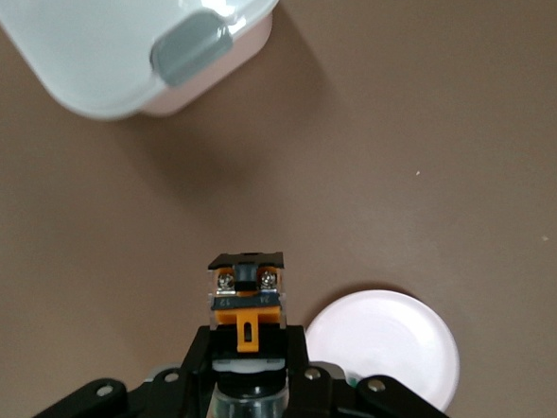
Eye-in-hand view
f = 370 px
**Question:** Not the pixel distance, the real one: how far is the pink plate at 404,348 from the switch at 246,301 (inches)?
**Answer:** 14.8 inches

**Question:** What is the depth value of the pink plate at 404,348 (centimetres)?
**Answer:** 43.9 centimetres

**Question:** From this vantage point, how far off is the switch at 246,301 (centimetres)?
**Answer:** 12.9 centimetres

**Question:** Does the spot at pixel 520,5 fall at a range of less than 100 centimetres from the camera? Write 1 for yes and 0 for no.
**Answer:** 1

